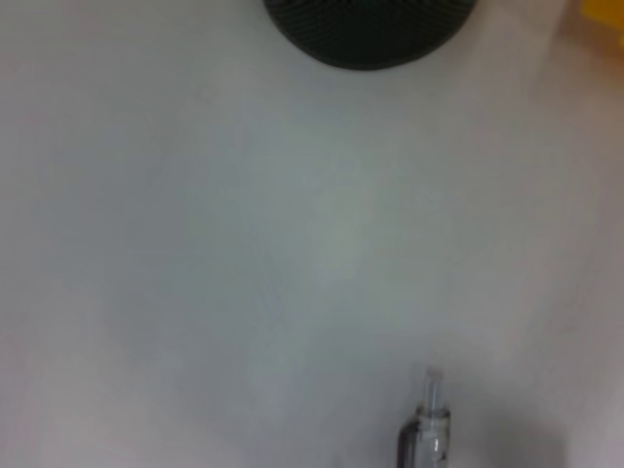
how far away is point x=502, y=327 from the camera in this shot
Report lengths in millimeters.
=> That's 192 millimeters.
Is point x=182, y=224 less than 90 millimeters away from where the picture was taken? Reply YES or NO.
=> NO
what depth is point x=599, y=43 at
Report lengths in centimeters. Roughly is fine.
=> 20 centimeters, roughly.
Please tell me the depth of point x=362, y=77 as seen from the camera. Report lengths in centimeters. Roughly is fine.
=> I'd say 20 centimeters.
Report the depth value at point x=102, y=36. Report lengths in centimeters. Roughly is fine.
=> 21 centimeters, roughly.
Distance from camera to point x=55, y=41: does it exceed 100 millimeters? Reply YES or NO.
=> YES
